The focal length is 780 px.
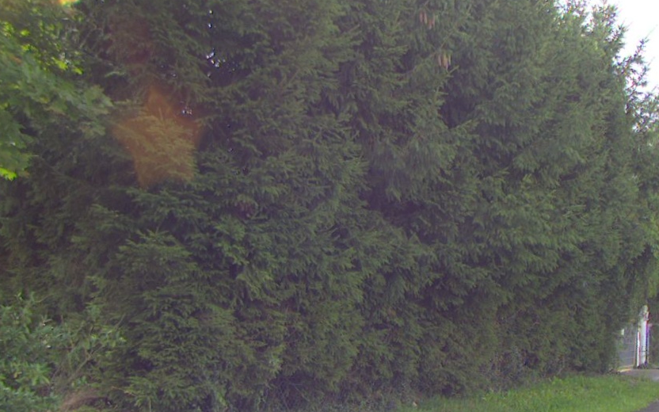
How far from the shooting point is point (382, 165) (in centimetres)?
945

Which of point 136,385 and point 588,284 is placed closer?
point 136,385

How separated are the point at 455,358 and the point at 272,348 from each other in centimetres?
437

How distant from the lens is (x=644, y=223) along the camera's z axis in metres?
16.8

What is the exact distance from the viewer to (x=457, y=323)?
1173 cm

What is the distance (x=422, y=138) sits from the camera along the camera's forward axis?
356 inches

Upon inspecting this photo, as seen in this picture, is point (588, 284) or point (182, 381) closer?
point (182, 381)

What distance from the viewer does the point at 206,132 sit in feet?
25.7

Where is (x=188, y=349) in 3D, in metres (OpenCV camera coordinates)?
(-1.33, 1.29, 7.25)

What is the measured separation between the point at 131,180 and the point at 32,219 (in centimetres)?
282

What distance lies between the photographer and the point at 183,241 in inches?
290

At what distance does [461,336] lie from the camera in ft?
38.6

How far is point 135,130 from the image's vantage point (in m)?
7.42

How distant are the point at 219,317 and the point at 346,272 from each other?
178cm

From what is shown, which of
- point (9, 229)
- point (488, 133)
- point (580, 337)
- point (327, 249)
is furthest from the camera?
point (580, 337)

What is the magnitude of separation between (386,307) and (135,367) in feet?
11.7

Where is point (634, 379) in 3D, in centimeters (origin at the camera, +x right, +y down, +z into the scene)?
(645, 353, 1629)

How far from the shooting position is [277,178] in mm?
7765

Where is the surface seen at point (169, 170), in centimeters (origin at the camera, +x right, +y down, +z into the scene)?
(-147, -30, 721)

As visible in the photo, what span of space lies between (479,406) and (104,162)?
5.97 m

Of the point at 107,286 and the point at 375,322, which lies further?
the point at 375,322

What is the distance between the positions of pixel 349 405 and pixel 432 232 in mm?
2489

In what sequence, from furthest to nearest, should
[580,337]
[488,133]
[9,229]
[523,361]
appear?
[580,337] > [523,361] > [488,133] > [9,229]
